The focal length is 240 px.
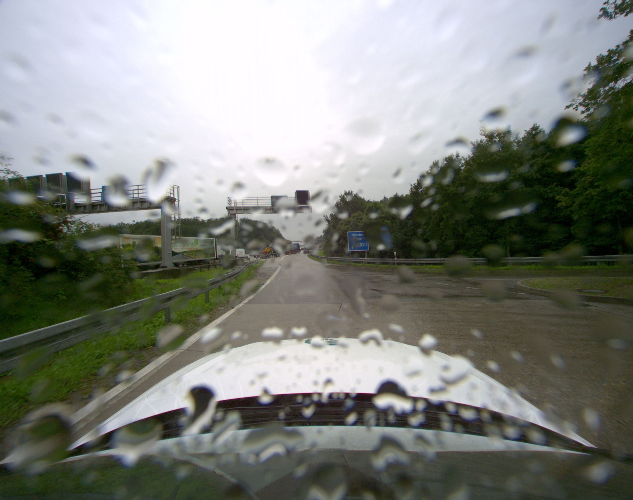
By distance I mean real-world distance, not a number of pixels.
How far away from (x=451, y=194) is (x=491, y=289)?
26.2 m

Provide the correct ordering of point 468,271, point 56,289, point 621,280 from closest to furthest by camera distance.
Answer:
point 56,289 → point 621,280 → point 468,271

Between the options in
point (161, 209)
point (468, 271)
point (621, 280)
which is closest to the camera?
point (621, 280)

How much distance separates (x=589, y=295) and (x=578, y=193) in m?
18.8

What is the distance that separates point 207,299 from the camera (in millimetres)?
6851

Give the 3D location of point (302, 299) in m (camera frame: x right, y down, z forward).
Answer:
(-0.59, 1.58, 7.44)

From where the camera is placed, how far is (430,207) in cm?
3555

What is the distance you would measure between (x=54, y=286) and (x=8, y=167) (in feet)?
9.14

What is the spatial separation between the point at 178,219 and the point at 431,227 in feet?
100

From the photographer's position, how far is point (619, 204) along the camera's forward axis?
15.9 meters

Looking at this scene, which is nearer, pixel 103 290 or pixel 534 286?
pixel 103 290

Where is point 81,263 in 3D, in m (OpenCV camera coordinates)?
(-6.72, 0.41, 6.64)

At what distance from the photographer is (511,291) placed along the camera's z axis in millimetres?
7970

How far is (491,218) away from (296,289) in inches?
1012

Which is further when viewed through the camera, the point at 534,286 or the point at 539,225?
the point at 539,225

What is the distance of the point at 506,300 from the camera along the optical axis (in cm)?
678

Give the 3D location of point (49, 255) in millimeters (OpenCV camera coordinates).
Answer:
(-6811, 166, 5948)

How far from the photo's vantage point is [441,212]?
29012mm

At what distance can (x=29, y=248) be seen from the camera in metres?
5.58

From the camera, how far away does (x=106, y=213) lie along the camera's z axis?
1802 centimetres

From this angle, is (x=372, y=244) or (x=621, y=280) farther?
(x=372, y=244)

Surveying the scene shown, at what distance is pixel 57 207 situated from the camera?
5234mm

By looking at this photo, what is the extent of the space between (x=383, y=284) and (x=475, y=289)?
11.0 ft
